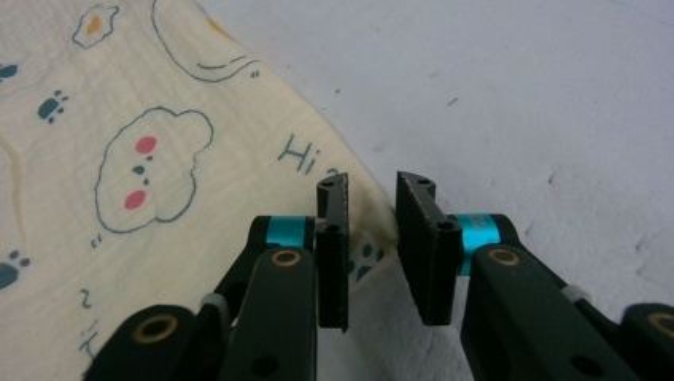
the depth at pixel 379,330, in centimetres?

~9.8 cm

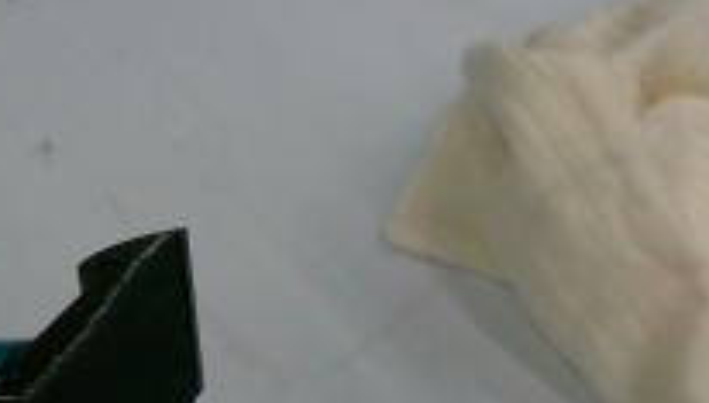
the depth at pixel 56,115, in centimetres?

~33.3 cm

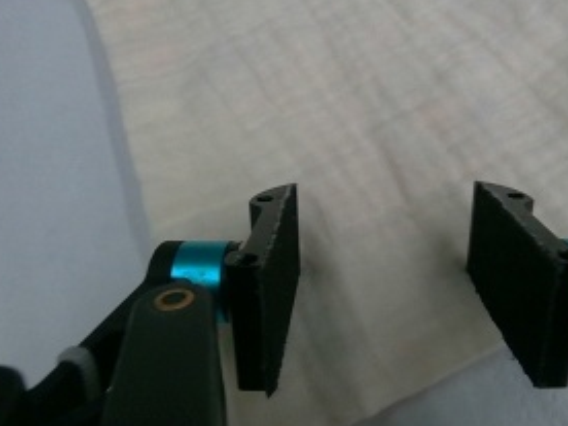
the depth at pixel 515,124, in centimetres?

~14.7 cm

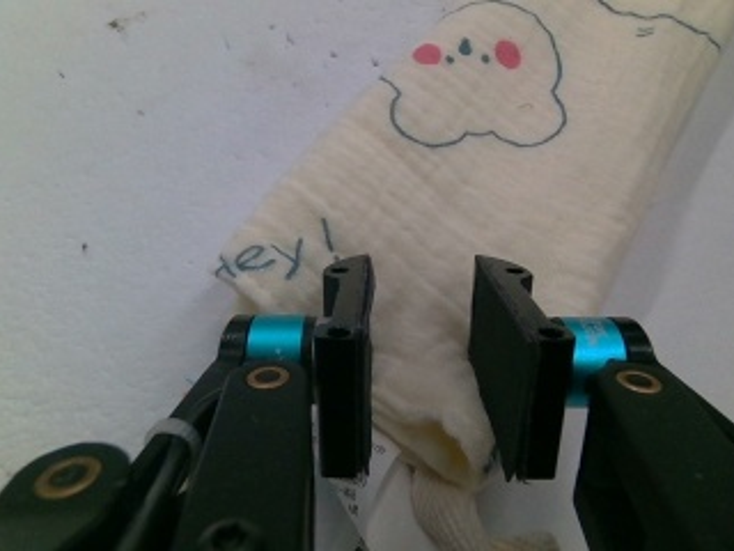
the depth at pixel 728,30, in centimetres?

~16.9 cm

